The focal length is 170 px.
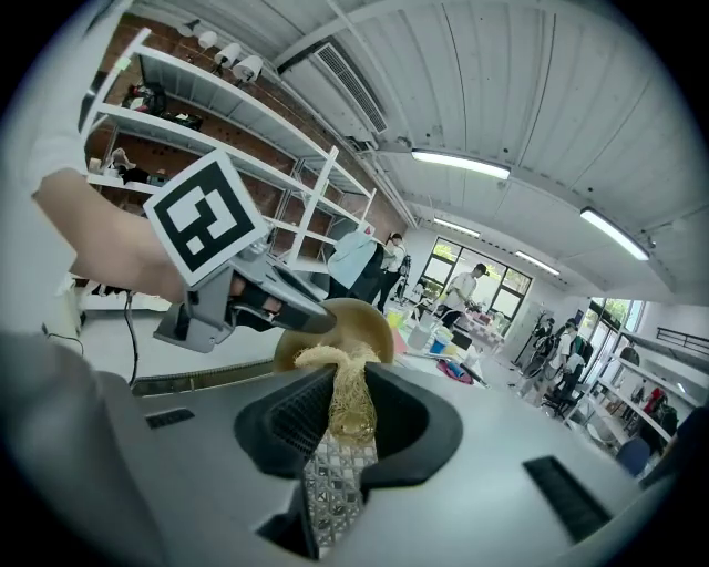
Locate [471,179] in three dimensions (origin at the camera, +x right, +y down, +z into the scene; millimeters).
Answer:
(1968, -1668, 2175)

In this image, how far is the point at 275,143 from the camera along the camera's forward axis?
4.935 ft

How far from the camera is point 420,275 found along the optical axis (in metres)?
5.340

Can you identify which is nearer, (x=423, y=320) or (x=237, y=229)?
(x=237, y=229)

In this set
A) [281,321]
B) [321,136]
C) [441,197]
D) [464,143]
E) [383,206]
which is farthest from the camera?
[383,206]

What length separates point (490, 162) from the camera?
127.8 centimetres

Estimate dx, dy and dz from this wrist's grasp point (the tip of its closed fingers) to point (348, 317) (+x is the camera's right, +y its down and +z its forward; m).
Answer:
(0.002, -0.009, 0.091)

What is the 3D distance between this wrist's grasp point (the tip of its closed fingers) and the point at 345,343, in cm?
9.2

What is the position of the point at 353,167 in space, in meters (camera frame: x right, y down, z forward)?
(0.032, -2.028, 2.670)

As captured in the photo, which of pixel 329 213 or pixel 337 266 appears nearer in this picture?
pixel 337 266

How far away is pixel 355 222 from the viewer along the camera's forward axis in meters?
2.431

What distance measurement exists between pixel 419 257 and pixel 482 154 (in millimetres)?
3904

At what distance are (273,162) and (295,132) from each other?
2.130 feet

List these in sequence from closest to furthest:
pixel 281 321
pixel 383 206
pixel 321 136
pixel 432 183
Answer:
pixel 281 321
pixel 321 136
pixel 432 183
pixel 383 206

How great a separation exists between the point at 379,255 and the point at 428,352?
0.673 m

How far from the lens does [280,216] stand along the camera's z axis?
6.650ft

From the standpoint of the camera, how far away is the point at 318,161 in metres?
1.734

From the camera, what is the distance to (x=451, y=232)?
15.868 feet

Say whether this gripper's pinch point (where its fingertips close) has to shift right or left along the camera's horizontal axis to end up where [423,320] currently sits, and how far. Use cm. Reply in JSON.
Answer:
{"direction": "right", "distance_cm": 43.1}

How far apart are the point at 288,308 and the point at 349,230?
2.680 meters

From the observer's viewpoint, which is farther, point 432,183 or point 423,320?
point 432,183

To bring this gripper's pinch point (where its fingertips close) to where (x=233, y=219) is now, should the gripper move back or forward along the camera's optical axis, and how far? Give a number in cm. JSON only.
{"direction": "back", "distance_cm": 2.1}

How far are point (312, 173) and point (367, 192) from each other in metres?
0.830

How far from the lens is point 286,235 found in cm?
226.2

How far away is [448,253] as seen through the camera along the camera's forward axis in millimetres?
4947

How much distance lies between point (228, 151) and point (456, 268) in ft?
19.158

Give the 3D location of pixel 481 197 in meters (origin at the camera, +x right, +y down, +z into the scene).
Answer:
(2.395, -1.544, 2.465)
